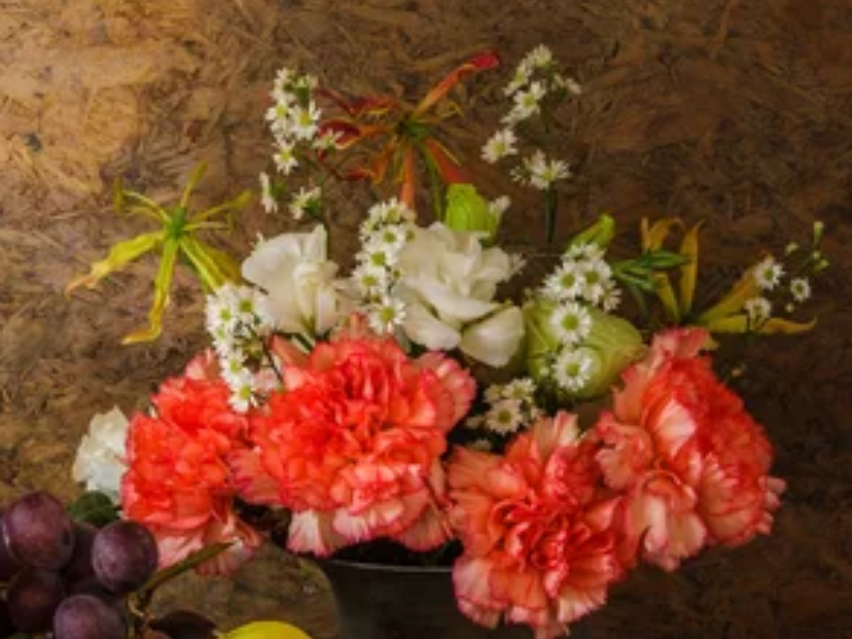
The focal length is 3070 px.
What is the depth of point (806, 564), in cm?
141.7
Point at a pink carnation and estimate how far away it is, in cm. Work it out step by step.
Position in the image: (357, 444)
Opposite edges: (287, 506), (447, 357)
Size in the image = √((447 - 287)² + (506 - 357)²) = 219 px
True size ≈ 8.1 cm
Distance from the camera = focal length · true size / size in the image = 3070 · 8.1 / 219 = 113.5 cm
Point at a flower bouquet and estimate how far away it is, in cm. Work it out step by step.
Position in the image: (447, 363)
Opposite edges: (80, 281), (745, 409)
Size in the image = √((745 - 80)² + (409 - 281)²) = 677 px
True size ≈ 25.8 cm
Distance from the camera = focal length · true size / size in the image = 3070 · 25.8 / 677 = 117.0 cm
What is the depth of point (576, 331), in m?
1.165
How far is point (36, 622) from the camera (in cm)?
112.2
